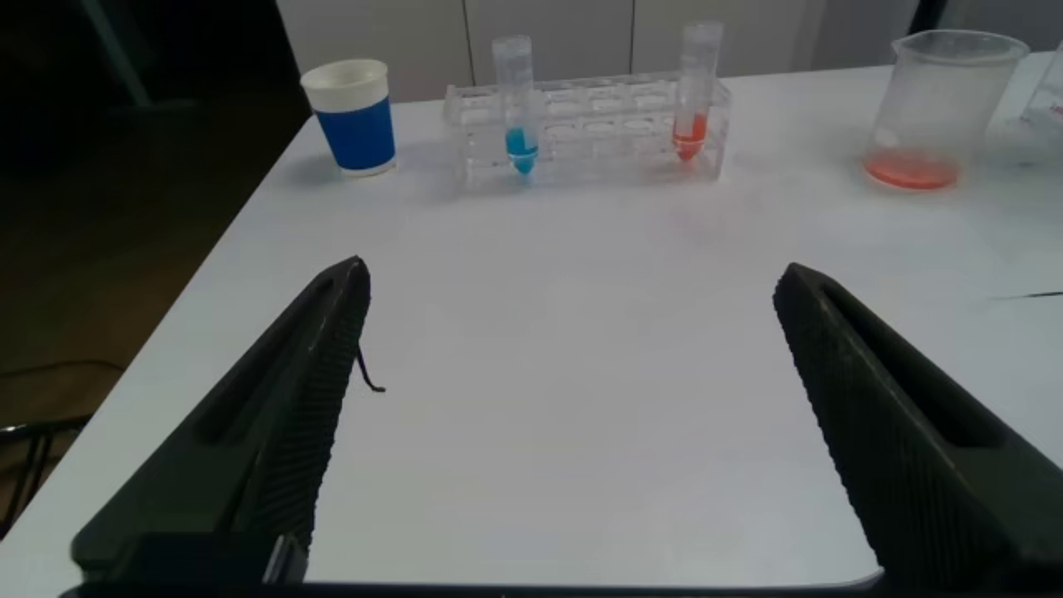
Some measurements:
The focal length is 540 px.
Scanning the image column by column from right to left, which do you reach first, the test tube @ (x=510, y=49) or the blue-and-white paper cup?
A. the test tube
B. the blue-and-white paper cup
A
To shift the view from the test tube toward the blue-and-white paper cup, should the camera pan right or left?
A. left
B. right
A
